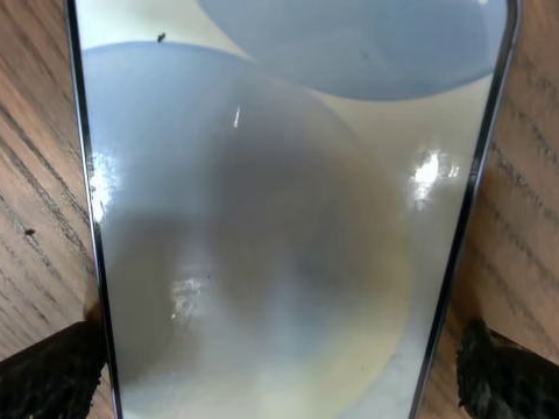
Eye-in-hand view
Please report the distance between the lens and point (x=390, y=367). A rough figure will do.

4 inches.

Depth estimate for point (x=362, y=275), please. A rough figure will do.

4 inches.

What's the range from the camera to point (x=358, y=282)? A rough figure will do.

4 inches.

